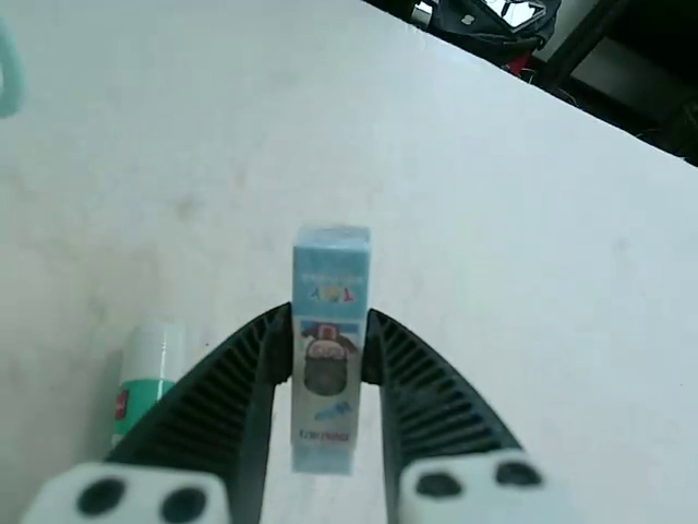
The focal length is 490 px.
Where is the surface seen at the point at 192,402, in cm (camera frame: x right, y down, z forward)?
(-3.2, 2.7, 9.5)

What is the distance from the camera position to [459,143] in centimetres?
38.6

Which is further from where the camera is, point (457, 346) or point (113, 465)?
point (457, 346)

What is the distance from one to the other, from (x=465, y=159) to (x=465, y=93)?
0.327 feet

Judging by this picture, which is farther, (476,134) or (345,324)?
(476,134)

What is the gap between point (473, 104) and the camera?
0.434 m

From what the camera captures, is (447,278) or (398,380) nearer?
(398,380)

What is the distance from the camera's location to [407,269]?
28.5 centimetres

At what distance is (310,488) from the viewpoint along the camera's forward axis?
0.653 ft

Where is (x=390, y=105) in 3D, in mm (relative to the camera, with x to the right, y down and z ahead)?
(25, -122, 383)

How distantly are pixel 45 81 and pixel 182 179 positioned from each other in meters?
0.095

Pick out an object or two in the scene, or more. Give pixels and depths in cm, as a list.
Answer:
- little blue box (331,274): 12.3 cm

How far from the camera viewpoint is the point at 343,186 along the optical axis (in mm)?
307

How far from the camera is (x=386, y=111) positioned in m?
0.375

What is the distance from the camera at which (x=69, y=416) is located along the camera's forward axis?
0.591 feet

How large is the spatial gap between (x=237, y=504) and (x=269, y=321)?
2.13 inches

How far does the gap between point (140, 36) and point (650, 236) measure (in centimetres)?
41.8

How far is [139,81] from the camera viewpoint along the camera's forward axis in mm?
297
